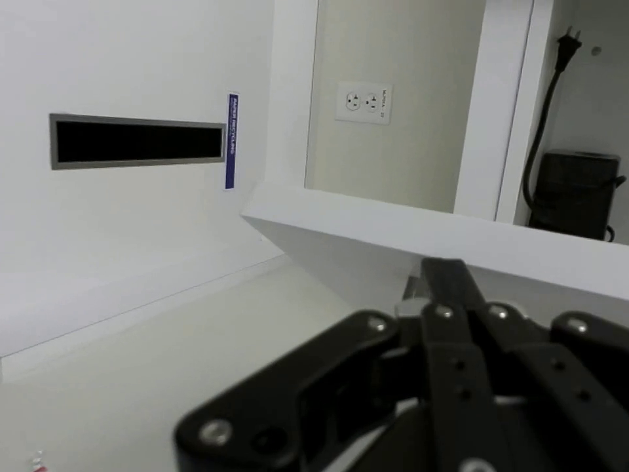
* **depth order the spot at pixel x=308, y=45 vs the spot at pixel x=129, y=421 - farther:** the spot at pixel x=308, y=45
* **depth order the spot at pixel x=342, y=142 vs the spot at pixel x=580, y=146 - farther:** the spot at pixel x=342, y=142
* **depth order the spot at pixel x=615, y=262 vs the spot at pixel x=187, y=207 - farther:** the spot at pixel x=187, y=207
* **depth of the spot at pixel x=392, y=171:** 90.0 centimetres
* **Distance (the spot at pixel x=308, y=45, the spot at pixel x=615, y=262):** 86.1 centimetres
